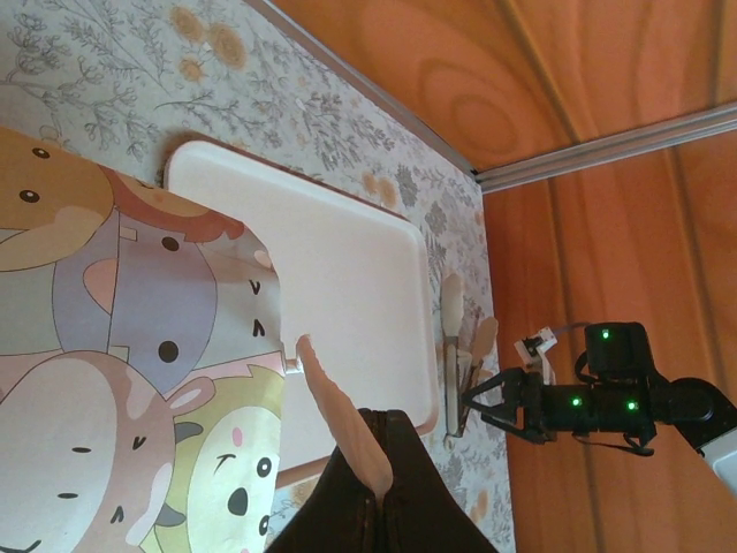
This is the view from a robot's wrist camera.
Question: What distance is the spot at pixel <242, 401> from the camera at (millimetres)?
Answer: Around 138 millimetres.

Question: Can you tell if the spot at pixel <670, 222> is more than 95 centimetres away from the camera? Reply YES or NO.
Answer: NO

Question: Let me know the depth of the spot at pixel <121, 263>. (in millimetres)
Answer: Depth: 122 millimetres.

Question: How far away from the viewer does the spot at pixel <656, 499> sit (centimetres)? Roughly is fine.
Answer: Looks like 70 centimetres.

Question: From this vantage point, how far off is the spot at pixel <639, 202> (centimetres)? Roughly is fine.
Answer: Looks like 78 centimetres.

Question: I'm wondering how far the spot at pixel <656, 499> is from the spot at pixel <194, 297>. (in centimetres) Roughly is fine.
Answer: About 83 centimetres, straight-line.

